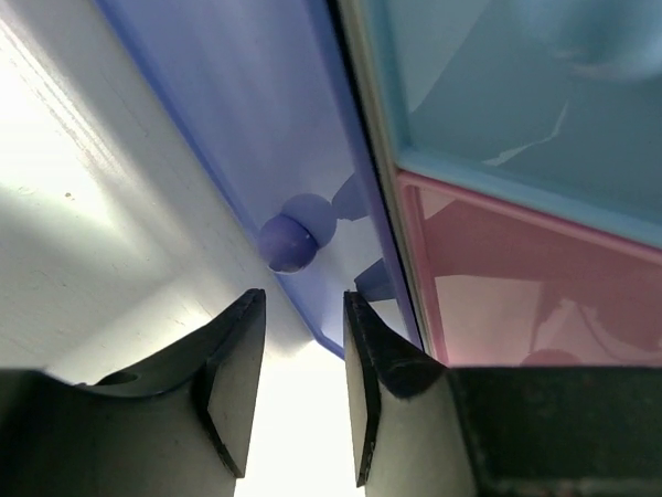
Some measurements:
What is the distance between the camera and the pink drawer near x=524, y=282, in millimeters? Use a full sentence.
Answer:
The camera is separated from the pink drawer near x=524, y=282 by 99 millimeters.
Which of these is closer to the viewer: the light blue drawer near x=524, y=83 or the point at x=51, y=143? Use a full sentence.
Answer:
Weighing the light blue drawer near x=524, y=83 against the point at x=51, y=143 for camera distance, the nearer is the light blue drawer near x=524, y=83.
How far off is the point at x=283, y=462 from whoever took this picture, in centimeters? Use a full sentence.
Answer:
The camera is separated from the point at x=283, y=462 by 27.3 centimeters.
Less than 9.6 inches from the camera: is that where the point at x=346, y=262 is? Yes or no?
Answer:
Yes.
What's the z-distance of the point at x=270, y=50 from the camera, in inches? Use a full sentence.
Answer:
The range from the camera to the point at x=270, y=50 is 3.6 inches.
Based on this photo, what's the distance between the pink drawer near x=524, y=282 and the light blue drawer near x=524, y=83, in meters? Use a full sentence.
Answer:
From the pink drawer near x=524, y=282 to the light blue drawer near x=524, y=83 it is 0.050 meters.
